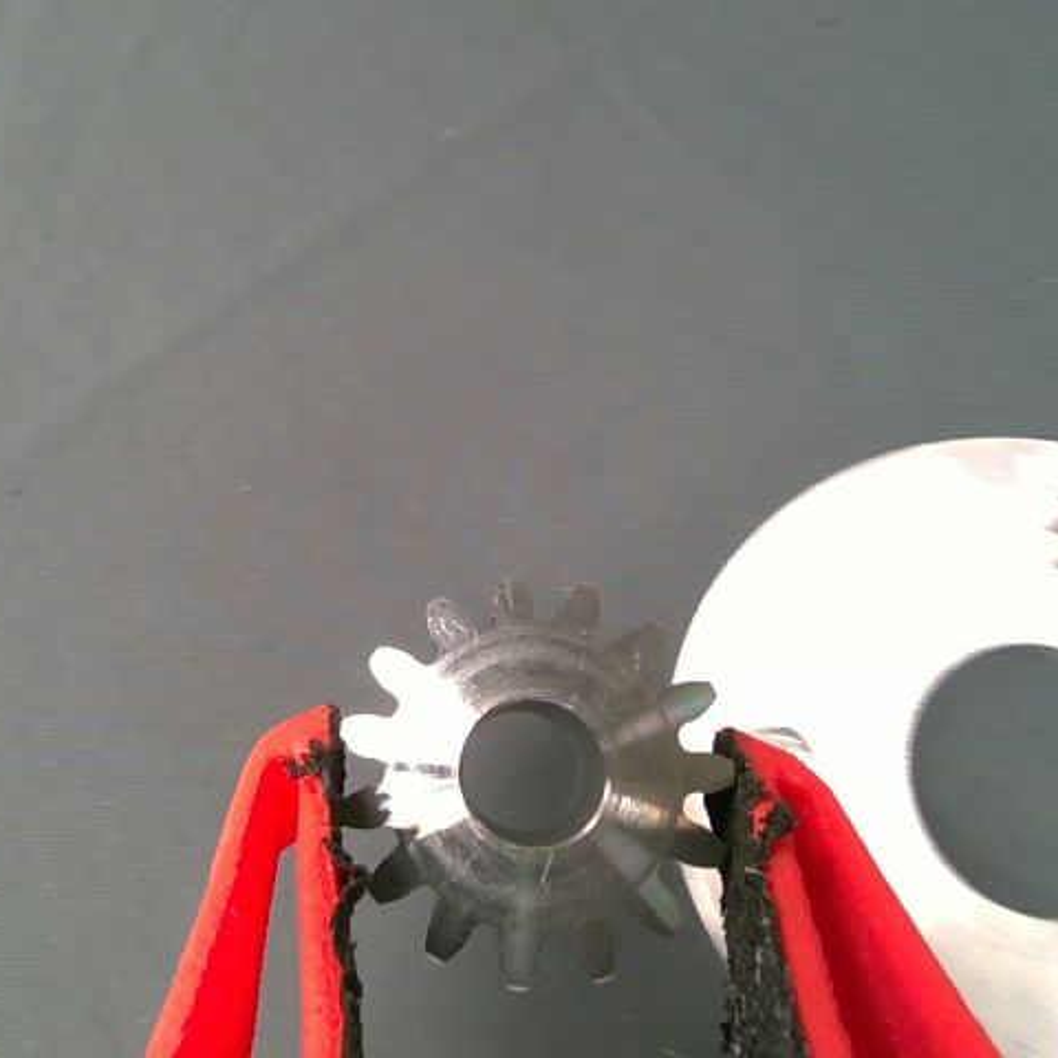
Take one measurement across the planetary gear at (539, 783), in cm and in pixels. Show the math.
Real size ≈ 3.8 cm
Edge pixels: (363, 792), (733, 774)
Size in the image = √((733 − 363)² + (792 − 774)²) = 370 px
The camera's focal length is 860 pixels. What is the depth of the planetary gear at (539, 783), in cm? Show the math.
Distance from the camera = focal length × real size ÷ size in the image = 860 × 3.8 ÷ 370 = 8.8 cm
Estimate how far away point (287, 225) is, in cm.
21.2
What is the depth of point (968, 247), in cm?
19.1
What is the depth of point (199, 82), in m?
0.227
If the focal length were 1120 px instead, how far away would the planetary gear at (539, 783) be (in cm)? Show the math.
Distance from the camera = focal length × real size ÷ size in the image = 1120 × 3.8 ÷ 370 = 11.5 cm
